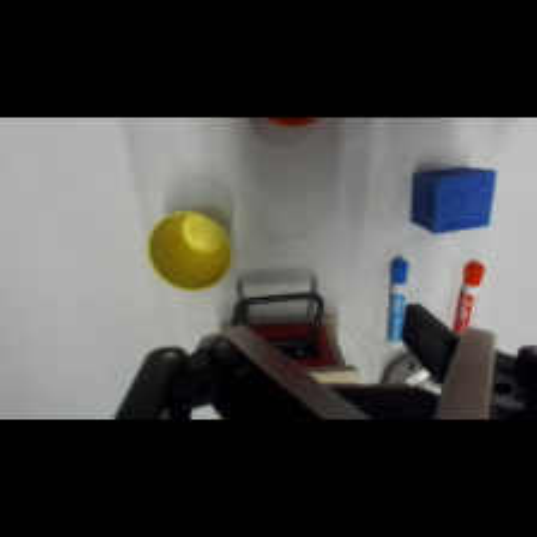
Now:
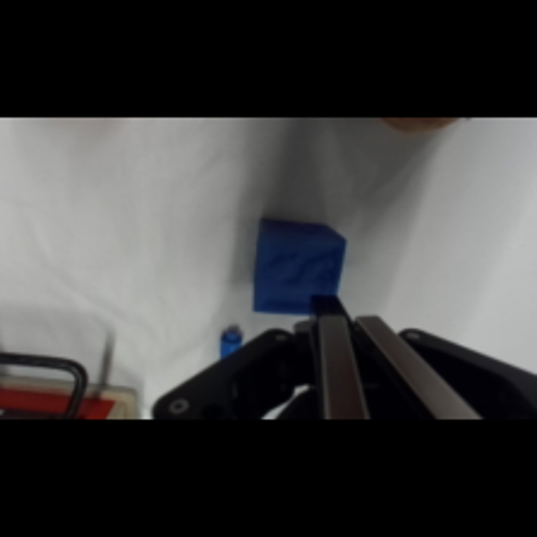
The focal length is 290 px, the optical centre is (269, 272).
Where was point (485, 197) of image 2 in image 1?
out of view
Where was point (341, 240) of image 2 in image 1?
[491, 172]
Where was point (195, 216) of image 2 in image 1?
[366, 184]
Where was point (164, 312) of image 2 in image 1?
[349, 256]
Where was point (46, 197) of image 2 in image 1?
[270, 194]
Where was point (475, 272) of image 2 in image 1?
out of view
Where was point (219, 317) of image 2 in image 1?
[387, 252]
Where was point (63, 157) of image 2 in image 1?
[279, 165]
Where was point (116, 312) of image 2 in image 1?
[317, 263]
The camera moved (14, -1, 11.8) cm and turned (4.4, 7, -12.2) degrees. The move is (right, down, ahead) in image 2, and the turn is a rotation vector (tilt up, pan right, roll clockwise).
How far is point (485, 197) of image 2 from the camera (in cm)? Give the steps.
In image 1: out of view, so can't triangulate
Estimated depth ≈ 22.7 cm
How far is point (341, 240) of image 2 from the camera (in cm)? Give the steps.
In image 1: (491, 172)
Lens distortion: small
Without the rotation = (491, 172) rotated by (-4.4, -7, 12.2) degrees = (448, 244)
Disparity in x = 448 - 341 = 107 px
Pixels from centre = 448 - 269 = 179 px
Depth = (focal length · move right - pixels from centre · move ahead) / disparity = (290 · 14 - 179 · 11.8) / 107 = (4060 - 2112.2) / 107 = 1947.8 / 107 = 18.2 cm
